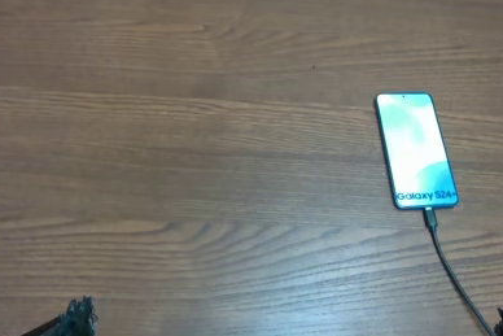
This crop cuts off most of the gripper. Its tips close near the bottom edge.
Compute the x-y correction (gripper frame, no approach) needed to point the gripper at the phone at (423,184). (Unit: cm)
14.3cm to the right and 14.3cm down
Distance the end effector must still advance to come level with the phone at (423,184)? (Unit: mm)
369mm
